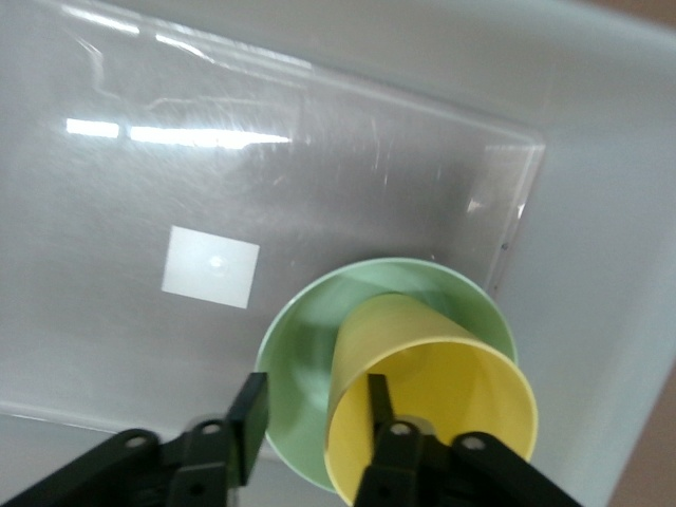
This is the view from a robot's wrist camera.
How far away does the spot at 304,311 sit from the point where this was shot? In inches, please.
8.3 inches
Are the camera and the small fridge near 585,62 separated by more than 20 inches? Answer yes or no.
No small fridge in view
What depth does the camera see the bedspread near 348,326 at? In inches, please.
Not in frame
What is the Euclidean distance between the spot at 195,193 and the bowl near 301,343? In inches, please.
3.6 inches
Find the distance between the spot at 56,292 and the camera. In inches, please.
8.0 inches
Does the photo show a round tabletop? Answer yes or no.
No
